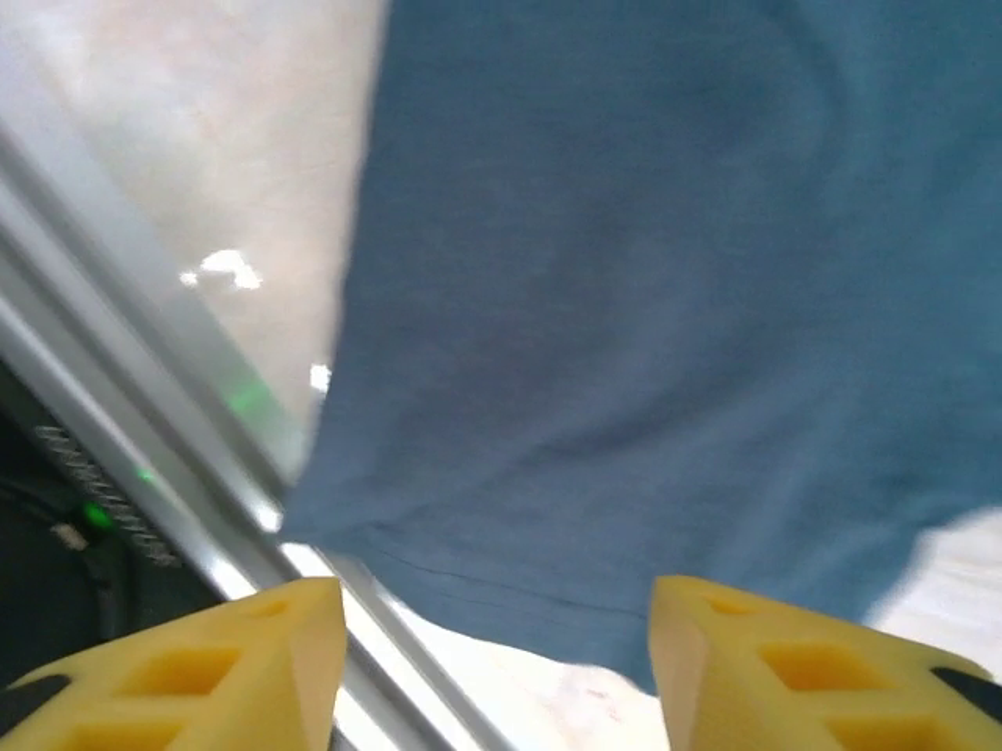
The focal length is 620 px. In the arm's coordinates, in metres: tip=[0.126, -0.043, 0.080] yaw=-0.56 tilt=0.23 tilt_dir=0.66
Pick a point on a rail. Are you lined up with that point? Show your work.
Rail: at (157, 454)
Going straight down, the gripper lands at: (473, 450)
Gap right in the image ≈ -0.083 m
Gap up in the image ≈ 0.000 m
Image right, in the arm's axes = (cos(yaw), sin(yaw)) = (cos(-0.56), sin(-0.56)) = (0.847, -0.531)
Image up, in the arm's axes = (-sin(yaw), cos(yaw)) = (0.531, 0.847)
Move = gap right * image right + gap up * image up = -0.083 * (0.847, -0.531) + 0.000 * (0.531, 0.847) = (-0.070, 0.044) m
Goal = tip + move = (0.126, -0.043) + (-0.070, 0.044) = (0.056, 0.001) m
Distance to move = sqrt((-0.070)^2 + 0.044^2) = 0.083 m
Lined up (within 0.02 m)? 0.083 >= 0.02, so no
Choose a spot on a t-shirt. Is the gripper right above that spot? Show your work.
T-shirt: at (658, 313)
Going straight down, the gripper lands at: (473, 450)
Gap right in the image ≈ 0.046 m
Gap up in the image ≈ 0.035 m
Image right, in the arm's axes = (cos(yaw), sin(yaw)) = (cos(-0.56), sin(-0.56)) = (0.847, -0.531)
Image up, in the arm's axes = (-sin(yaw), cos(yaw)) = (0.531, 0.847)
Move = gap right * image right + gap up * image up = 0.046 * (0.847, -0.531) + 0.035 * (0.531, 0.847) = (0.058, 0.005) m
Goal = tip + move = (0.126, -0.043) + (0.058, 0.005) = (0.184, -0.038) m
Distance to move = sqrt(0.058^2 + 0.005^2) = 0.058 m
Lined up (within 0.02 m)? 0.058 >= 0.02, so no
